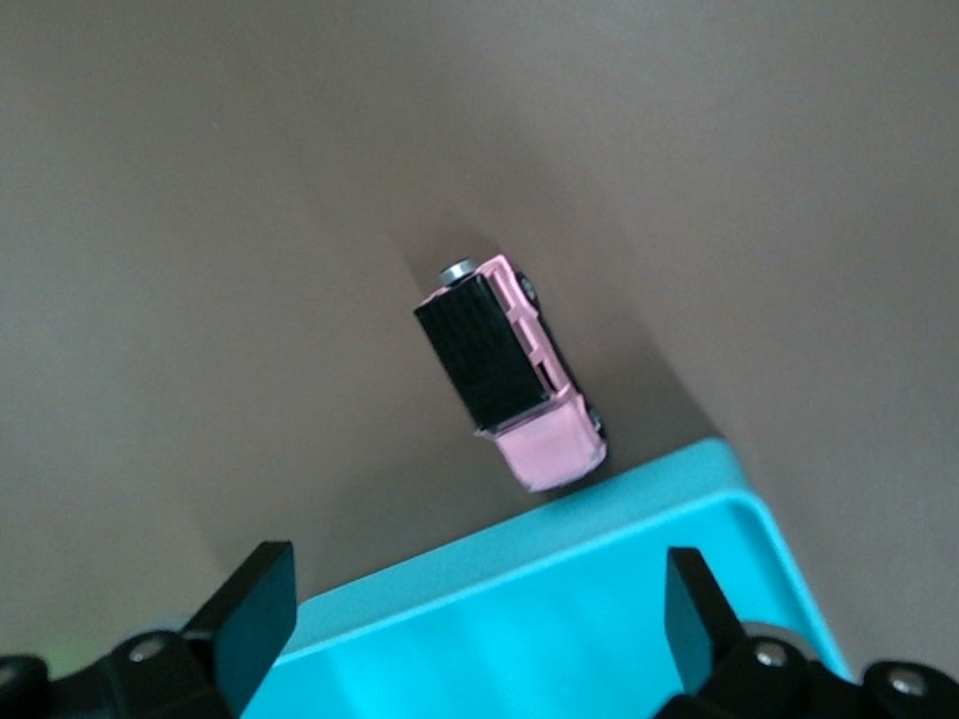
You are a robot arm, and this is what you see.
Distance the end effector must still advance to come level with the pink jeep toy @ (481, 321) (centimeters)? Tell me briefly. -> 15.5 cm forward.
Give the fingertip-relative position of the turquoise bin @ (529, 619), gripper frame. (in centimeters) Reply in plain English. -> 1.4 cm right, 14.0 cm down and 20.1 cm forward from the fingertips.
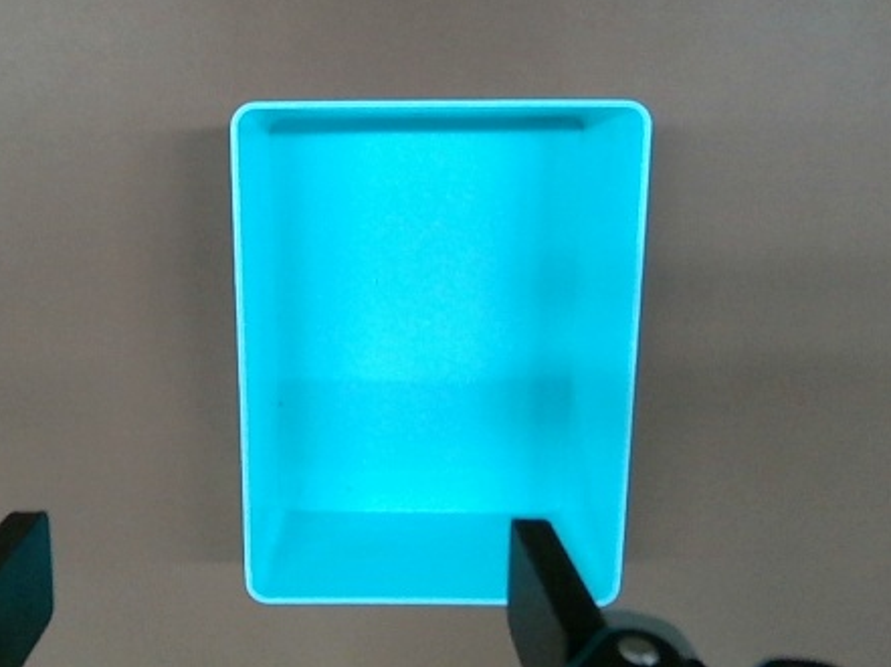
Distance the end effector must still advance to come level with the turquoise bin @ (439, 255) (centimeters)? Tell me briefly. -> 39.7 cm forward.
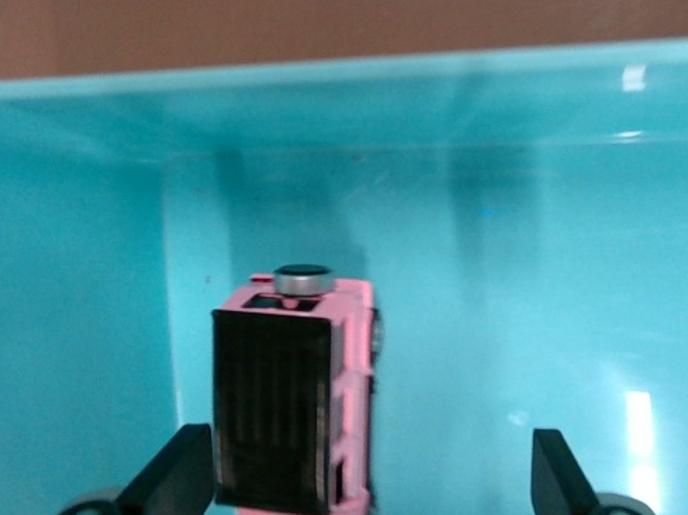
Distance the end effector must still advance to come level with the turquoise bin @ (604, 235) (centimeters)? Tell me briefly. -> 4.8 cm forward.
